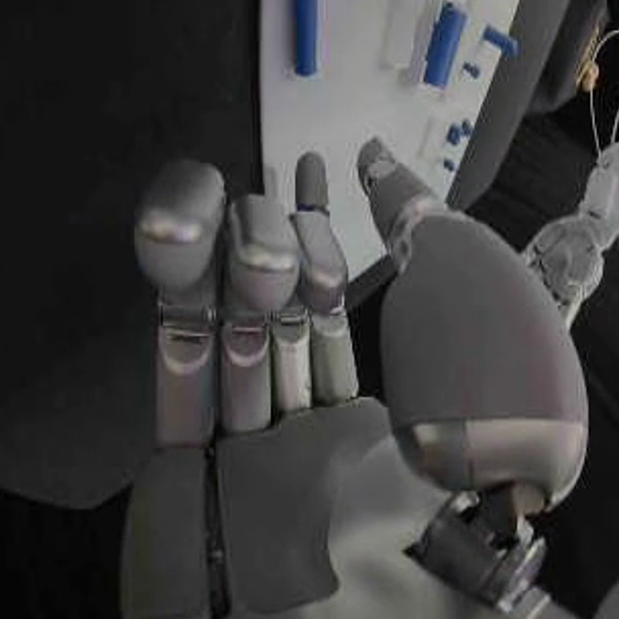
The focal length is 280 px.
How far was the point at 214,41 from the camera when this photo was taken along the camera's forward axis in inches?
4.57

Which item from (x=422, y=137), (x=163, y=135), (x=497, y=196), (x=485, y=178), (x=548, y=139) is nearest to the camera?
(x=163, y=135)

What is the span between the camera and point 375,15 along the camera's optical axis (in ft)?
0.477

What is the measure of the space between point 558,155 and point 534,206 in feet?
2.842

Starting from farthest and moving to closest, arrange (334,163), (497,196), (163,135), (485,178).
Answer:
(497,196), (485,178), (334,163), (163,135)

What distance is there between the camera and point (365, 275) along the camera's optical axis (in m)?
0.441

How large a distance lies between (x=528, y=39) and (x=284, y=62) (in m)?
0.505

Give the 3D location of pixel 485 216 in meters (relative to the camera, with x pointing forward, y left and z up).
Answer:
(1.014, -0.780, 0.309)

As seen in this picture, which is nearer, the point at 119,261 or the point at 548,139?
the point at 119,261

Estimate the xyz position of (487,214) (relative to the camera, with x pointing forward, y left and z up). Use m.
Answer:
(1.032, -0.808, 0.323)

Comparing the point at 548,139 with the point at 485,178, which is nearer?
the point at 485,178

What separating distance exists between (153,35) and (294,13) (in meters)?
0.082

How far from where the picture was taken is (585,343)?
0.803m

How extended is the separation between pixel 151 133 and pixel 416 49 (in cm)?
22.3

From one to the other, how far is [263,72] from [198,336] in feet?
0.437

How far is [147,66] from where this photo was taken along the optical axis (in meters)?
0.106

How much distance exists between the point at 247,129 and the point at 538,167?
195.7cm

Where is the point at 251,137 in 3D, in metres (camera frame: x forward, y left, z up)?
(0.172, 0.043, 0.093)

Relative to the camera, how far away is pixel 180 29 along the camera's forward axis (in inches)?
4.03

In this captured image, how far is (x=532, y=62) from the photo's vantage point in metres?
0.345

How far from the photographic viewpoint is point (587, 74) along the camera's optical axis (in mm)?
914

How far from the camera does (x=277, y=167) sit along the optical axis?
0.651 ft

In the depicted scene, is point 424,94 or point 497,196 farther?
point 497,196
